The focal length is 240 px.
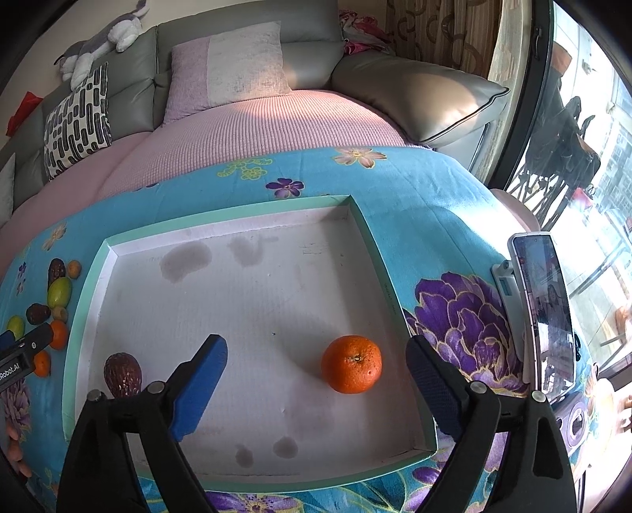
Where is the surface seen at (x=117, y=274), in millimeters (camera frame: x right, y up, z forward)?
(-231, -3, 213)

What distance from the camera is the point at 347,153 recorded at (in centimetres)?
34.8

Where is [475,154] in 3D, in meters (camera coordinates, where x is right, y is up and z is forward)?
(0.403, 0.294, 0.458)

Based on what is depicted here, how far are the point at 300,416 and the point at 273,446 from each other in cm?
3.0

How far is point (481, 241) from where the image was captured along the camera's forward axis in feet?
0.765

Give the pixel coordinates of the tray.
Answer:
[94,276]

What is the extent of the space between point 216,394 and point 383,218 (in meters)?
0.232

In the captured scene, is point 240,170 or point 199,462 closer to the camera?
point 199,462

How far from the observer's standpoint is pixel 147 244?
0.749 feet

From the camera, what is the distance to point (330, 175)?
0.306 metres

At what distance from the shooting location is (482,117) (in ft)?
1.167

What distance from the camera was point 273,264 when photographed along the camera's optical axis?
0.219 m

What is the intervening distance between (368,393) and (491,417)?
11.1cm

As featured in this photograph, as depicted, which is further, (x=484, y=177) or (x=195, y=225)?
(x=484, y=177)

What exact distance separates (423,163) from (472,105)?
0.240m

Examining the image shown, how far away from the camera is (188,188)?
303 millimetres

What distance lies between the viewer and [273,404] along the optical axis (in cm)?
14.8

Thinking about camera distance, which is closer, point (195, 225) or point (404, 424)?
point (404, 424)
